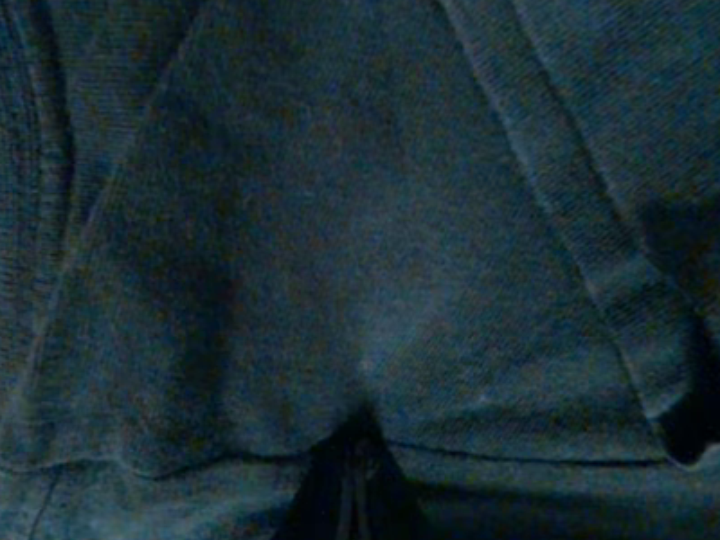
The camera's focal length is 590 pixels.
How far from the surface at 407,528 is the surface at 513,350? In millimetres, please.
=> 38 mm
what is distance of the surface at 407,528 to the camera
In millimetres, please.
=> 65 mm
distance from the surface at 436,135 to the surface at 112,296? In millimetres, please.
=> 54 mm
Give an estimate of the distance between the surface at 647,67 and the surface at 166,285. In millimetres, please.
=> 76 mm
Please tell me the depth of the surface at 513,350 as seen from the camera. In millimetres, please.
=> 93 mm
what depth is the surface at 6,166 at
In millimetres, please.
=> 82 mm
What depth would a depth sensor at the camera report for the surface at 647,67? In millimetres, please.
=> 80 mm
